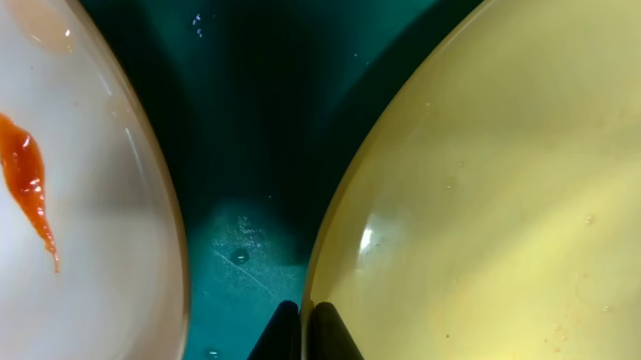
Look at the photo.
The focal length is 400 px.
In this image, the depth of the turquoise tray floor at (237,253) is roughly 11 cm.
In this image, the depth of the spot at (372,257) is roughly 10 cm.
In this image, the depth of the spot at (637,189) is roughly 10 cm.
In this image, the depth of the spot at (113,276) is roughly 10 cm.
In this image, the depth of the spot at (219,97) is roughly 9 cm.
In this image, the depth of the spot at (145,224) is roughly 10 cm.
